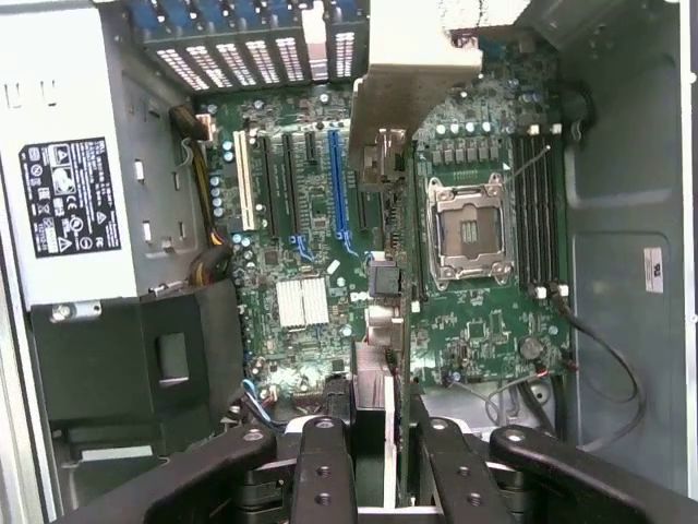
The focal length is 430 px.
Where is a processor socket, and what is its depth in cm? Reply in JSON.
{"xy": [469, 228], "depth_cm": 39.1}
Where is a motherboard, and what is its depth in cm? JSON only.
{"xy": [323, 245], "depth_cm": 39.3}
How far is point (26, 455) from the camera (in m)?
0.254
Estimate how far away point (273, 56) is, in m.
0.312
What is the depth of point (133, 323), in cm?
25.1
